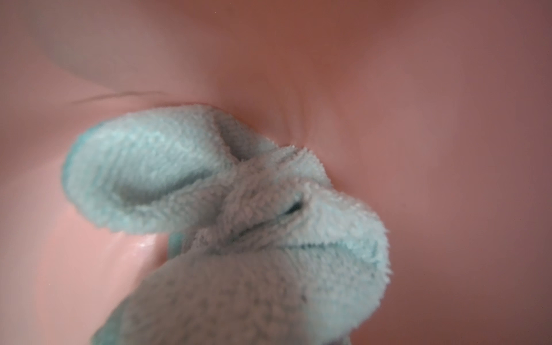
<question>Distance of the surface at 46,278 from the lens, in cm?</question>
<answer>8.4</answer>
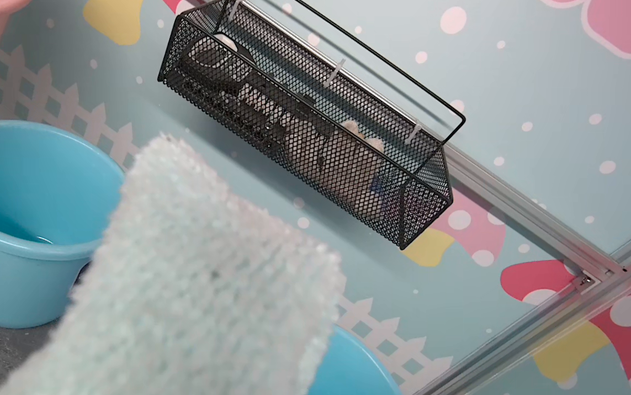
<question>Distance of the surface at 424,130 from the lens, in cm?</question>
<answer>57.8</answer>
